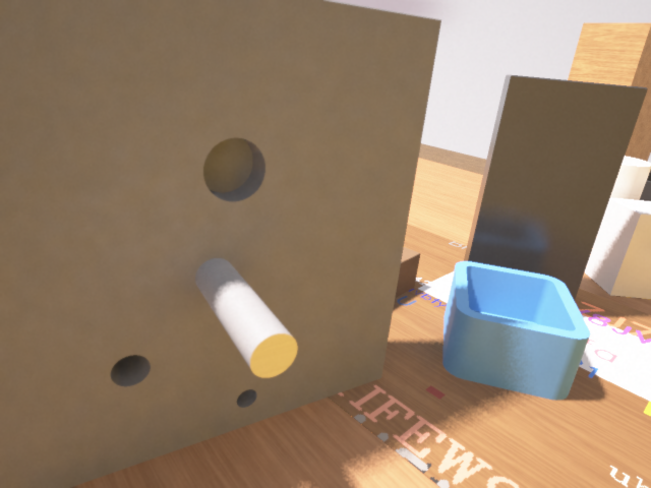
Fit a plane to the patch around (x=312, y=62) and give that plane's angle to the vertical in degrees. 0 deg
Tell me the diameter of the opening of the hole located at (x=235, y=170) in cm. 2.4 centimeters
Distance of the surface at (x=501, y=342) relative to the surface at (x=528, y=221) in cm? 11.9 centimeters
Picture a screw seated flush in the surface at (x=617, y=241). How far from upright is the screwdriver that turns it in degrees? 90 deg
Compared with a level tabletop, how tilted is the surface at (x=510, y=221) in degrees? 90 deg
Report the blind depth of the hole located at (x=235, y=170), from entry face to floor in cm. 1.3 centimeters
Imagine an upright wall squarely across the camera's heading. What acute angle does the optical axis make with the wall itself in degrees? 68 deg
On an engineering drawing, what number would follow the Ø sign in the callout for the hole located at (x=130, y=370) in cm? 1.5 centimeters
